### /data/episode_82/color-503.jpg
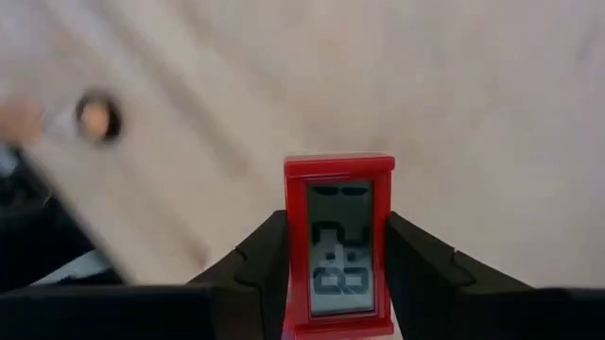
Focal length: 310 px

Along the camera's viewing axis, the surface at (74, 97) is 27.6 cm out.
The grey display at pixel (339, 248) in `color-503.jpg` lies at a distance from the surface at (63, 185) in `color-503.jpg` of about 32.2 cm.
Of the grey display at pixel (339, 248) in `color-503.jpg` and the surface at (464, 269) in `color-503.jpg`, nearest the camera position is the surface at (464, 269) in `color-503.jpg`.
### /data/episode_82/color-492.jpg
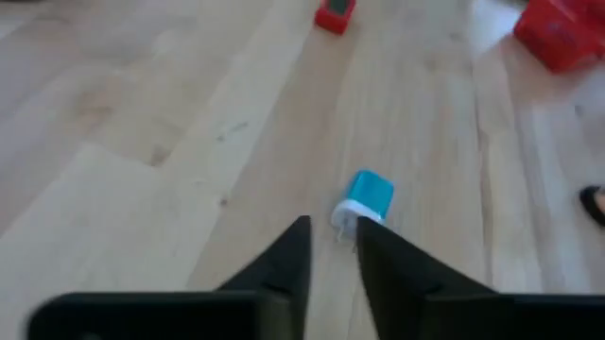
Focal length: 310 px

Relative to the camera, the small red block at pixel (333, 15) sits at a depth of 30.7 cm.
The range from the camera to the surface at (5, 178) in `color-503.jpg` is 29.6 cm.
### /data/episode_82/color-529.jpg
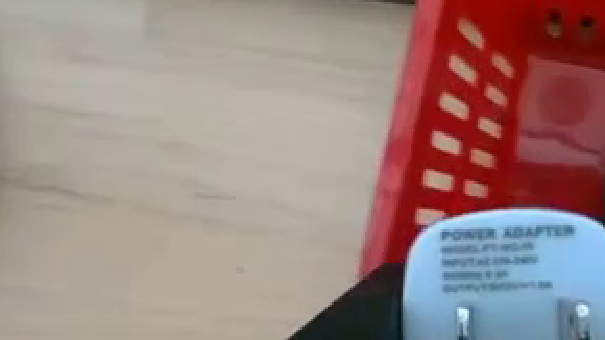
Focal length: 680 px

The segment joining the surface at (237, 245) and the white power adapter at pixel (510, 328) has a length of 10.5 cm.
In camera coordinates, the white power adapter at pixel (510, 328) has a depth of 8.8 cm.
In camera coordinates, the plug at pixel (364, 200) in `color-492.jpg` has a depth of 18.5 cm.
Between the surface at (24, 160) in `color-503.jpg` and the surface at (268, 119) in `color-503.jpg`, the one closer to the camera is the surface at (268, 119) in `color-503.jpg`.
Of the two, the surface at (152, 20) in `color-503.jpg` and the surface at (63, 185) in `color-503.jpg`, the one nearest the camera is the surface at (152, 20) in `color-503.jpg`.
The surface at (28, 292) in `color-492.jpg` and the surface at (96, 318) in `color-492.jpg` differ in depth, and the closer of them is the surface at (96, 318) in `color-492.jpg`.
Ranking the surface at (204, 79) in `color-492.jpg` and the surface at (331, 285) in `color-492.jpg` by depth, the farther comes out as the surface at (204, 79) in `color-492.jpg`.
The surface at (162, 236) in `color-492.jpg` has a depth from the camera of 17.2 cm.
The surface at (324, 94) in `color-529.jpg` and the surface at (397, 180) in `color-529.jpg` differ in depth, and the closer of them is the surface at (397, 180) in `color-529.jpg`.
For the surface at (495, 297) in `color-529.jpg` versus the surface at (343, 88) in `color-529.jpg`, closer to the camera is the surface at (495, 297) in `color-529.jpg`.
